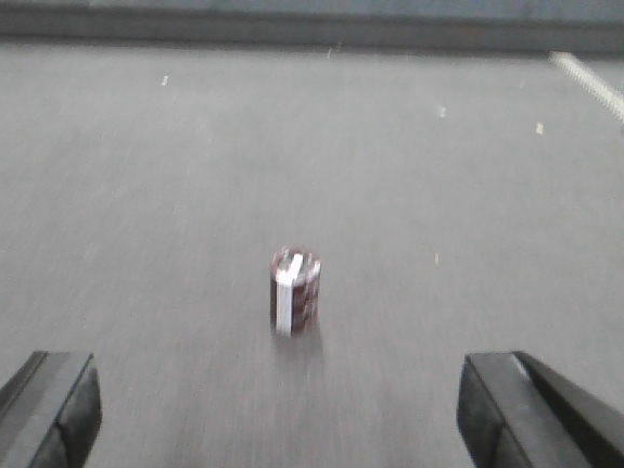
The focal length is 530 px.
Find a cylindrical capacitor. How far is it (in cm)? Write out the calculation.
Location: (294, 270)
Edge pixels: (295, 248), (295, 332)
Apparent size = 332 - 248 = 84 px
Actual size ≈ 5.1 cm
Depth = focal length × actual size / apparent size = 530 × 5.1 / 84 = 32.2 cm
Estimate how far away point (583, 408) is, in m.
0.089
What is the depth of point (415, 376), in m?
0.304
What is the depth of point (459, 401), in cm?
11.9
